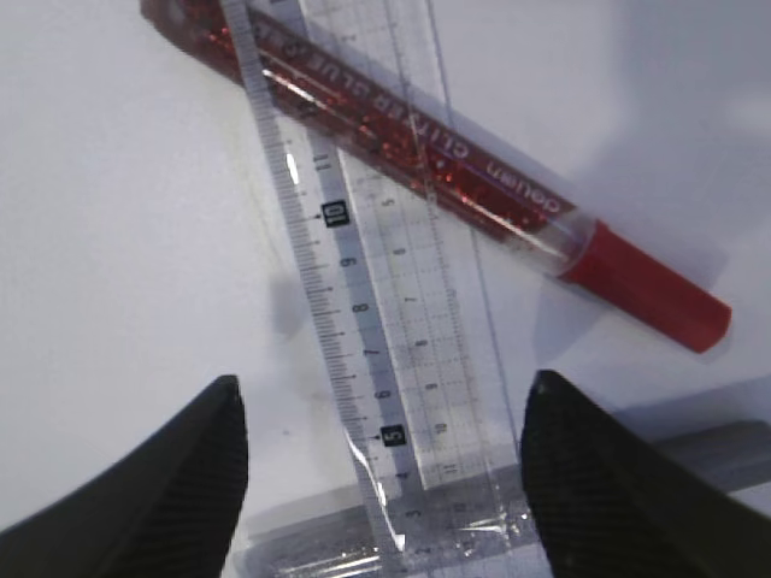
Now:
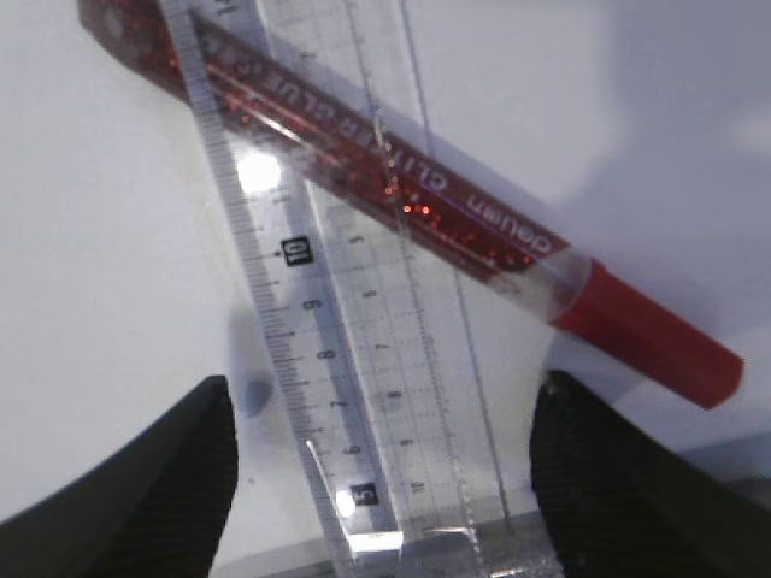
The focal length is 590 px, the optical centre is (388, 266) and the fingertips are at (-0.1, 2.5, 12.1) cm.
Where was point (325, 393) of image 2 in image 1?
[359, 342]
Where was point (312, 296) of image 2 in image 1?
[349, 254]
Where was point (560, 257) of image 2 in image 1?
[569, 217]
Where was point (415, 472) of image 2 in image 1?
[438, 414]
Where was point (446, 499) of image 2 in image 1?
[466, 437]
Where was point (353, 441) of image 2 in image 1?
[384, 386]
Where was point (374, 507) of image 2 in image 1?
[401, 447]
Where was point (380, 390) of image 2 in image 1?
[408, 339]
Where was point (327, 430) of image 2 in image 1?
[360, 377]
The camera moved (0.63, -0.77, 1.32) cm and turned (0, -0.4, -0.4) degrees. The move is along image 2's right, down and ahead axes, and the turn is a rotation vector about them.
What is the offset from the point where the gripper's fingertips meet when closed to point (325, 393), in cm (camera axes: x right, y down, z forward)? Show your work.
Same point in image 1: (359, 342)
Lens distortion: small
With the camera's turn undone = (359, 342) rotated by (0, 0.4, 0.4) degrees = (363, 342)
Parallax in y = 342 - 393 = -51 px
Pixels from centre = 342 - 266 = 76 px
Depth = (focal length * move down - pixels from centre * move ahead) / parallax = (590 * (-0.77) - 76 * 1.32) / (-51) = (-454.3 - 100.32) / (-51) = -554.62 / (-51) = 10.9 cm
Right of the camera = (x - centre x) * depth / focal length = (325 - 388) * 10.9 / 590 = -1.2 cm
Down from the camera = (y - centre y) * depth / focal length = (393 - 266) * 10.9 / 590 = 2.3 cm
Offset = (right, down, depth) - fingertips = (-1.2, 2.3, 10.9) - (-0.1, 2.5, 12.1) = (-1.1, -0.2, -1.2) cm
Between the fingers? yes
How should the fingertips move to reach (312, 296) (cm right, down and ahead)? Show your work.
Same point in image 1: (349, 254)
Lens distortion: small
With the camera's turn undone = (349, 254) rotated by (0, 0.4, 0.4) degrees = (353, 254)
Parallax in y = 254 - 296 = -42 px
Pixels from centre = 254 - 266 = -12 px
Depth = (focal length * move down - pixels from centre * move ahead) / parallax = (590 * (-0.77) - (-12) * 1.32) / (-42) = (-454.3 - (-15.84)) / (-42) = -438.46 / (-42) = 10.4 cm
Right of the camera = (x - centre x) * depth / focal length = (312 - 388) * 10.4 / 590 = -1.3 cm
Down from the camera = (y - centre y) * depth / focal length = (296 - 266) * 10.4 / 590 = 0.5 cm
Offset = (right, down, depth) - fingertips = (-1.3, 0.5, 10.4) - (-0.1, 2.5, 12.1) = (-1.2, -2.0, -1.7) cm
Between the fingers? no
